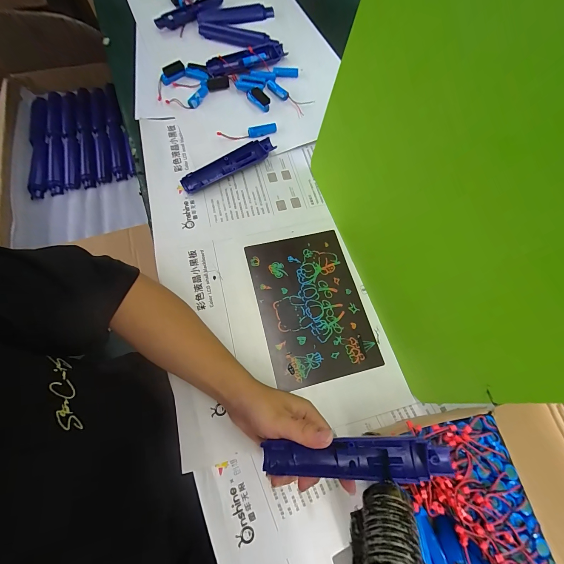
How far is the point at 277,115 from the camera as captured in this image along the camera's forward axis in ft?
1.695

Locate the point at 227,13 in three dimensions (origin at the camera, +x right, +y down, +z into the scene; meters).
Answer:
(-0.109, -0.534, 0.556)

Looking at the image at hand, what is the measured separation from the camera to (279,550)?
0.295m

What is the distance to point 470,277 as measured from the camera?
59.2cm

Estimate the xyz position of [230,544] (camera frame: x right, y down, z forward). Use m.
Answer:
(-0.054, 0.274, 0.291)

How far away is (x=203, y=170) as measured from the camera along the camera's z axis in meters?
0.448

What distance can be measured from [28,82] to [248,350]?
2.748ft

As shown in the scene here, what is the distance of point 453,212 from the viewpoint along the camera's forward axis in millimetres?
544

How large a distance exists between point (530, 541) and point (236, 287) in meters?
0.406

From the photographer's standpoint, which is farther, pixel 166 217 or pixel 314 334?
pixel 166 217

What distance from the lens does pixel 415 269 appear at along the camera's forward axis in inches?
24.38

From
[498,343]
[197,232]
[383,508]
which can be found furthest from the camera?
[498,343]

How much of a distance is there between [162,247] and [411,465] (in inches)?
15.87

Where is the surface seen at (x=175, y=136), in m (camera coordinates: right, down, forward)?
(-0.180, -0.248, 0.474)

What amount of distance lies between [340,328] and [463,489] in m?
0.203

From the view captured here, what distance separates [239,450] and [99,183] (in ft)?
2.107

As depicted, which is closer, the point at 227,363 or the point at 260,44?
the point at 227,363

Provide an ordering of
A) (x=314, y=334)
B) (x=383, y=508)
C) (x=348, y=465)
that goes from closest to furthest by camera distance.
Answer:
(x=383, y=508) < (x=348, y=465) < (x=314, y=334)

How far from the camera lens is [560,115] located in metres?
0.438

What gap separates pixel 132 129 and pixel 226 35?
27.2 centimetres

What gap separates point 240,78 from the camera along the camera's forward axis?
517 millimetres

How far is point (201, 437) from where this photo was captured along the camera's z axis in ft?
1.073

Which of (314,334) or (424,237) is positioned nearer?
(314,334)
